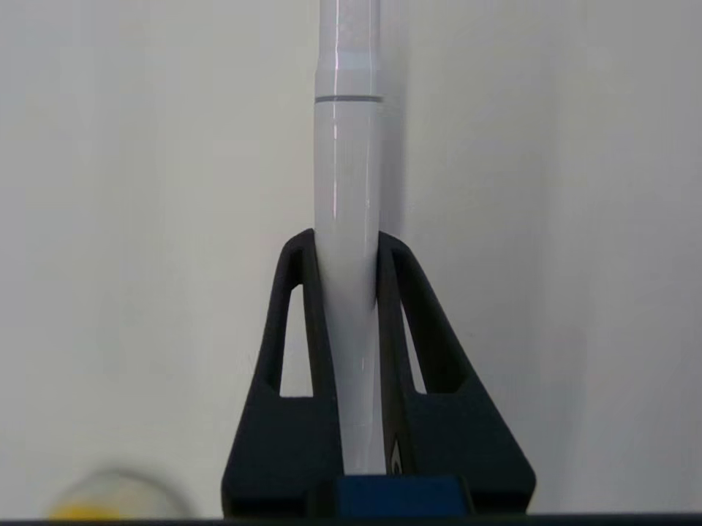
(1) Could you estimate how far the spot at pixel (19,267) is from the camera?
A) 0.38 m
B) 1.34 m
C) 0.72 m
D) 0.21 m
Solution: D)
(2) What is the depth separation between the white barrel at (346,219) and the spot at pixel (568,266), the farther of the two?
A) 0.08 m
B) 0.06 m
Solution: B)
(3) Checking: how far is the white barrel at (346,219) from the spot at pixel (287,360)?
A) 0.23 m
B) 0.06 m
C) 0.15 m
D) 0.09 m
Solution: D)
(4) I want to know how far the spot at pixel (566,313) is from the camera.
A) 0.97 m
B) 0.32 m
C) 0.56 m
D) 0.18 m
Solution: D)
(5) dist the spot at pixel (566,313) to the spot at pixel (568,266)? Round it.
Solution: 0.02 m
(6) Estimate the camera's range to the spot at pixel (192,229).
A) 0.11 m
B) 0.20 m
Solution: B)
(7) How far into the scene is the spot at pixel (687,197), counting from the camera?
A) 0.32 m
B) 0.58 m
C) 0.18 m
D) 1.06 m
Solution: C)
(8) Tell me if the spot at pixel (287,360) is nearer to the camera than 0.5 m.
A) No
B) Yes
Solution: B)
